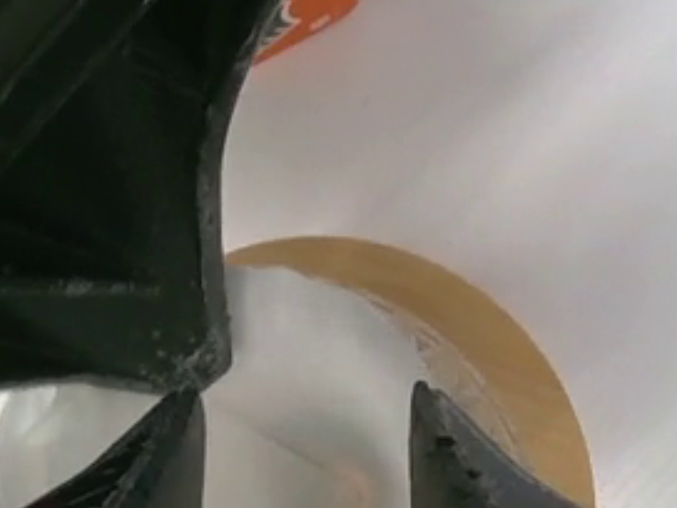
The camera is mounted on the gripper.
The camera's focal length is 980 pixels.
Of pixel column 344, row 432 and pixel column 337, row 38, the more remote from the camera is pixel column 337, row 38.
Ranking pixel column 593, row 324 and pixel column 324, row 409 by depth, the farther comes out as pixel column 593, row 324.
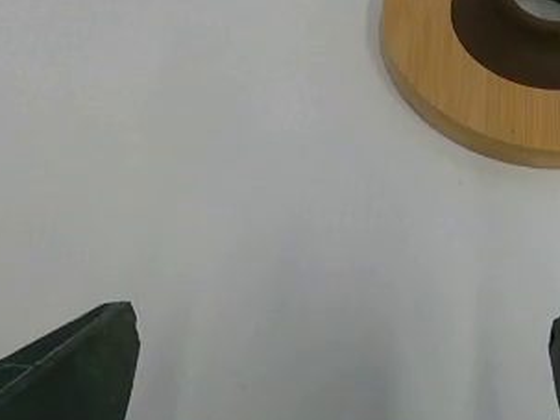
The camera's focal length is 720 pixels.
Of pixel column 139, row 60 and pixel column 344, row 254, the more remote from the camera is pixel column 139, row 60.
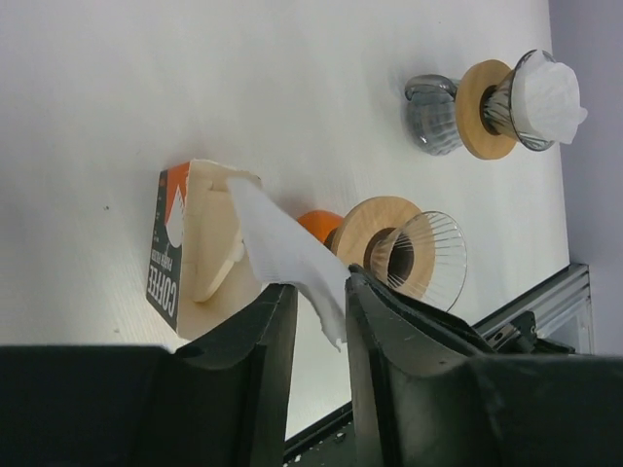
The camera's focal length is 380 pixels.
Of the grey mug near column 433, row 116 and pixel column 28, row 240, the more remote from the camera is the grey mug near column 433, row 116.
